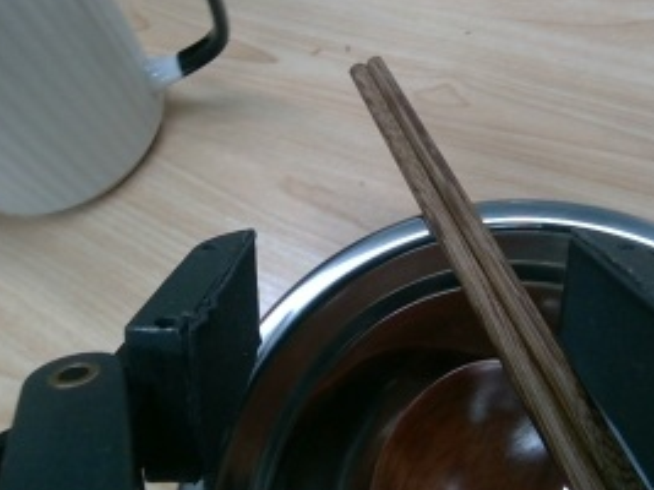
depth of the steel bowl at <388, 260>
Roughly is fine. Answer: Approximately 0.12 m
depth of the point at <96, 312>
Roughly is fine. Answer: Approximately 0.19 m
depth of the point at <62, 329>
Roughly is fine. Answer: Approximately 0.19 m
depth of the point at <69, 30>
Roughly is fine. Answer: Approximately 0.16 m
depth of the point at <236, 432>
Roughly is fine. Answer: Approximately 0.09 m
